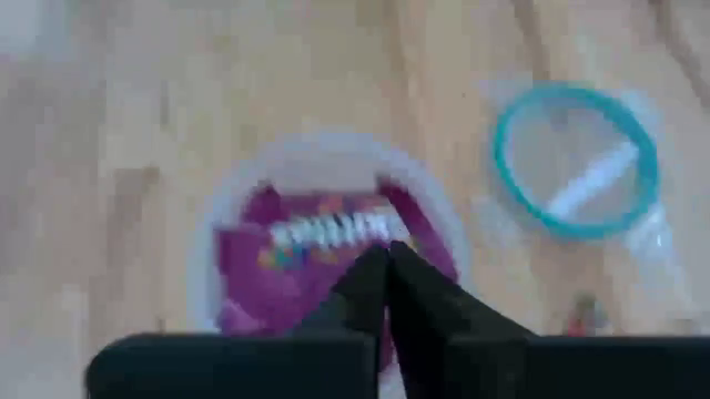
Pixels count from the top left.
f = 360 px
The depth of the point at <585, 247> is 218 mm.
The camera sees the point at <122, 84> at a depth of 239 mm.
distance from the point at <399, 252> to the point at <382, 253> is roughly 5 mm
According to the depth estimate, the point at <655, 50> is 260 mm from the camera.
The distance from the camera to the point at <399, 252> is 96 mm.
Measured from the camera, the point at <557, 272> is 214 mm away.
